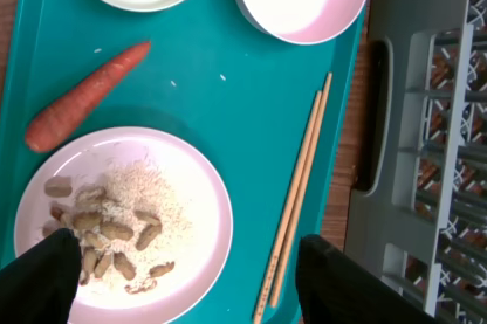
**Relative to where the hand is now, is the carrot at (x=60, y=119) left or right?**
Left

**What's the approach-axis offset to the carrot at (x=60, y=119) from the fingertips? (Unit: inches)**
Approx. 7.7 inches

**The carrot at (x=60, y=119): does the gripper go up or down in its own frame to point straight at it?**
Down

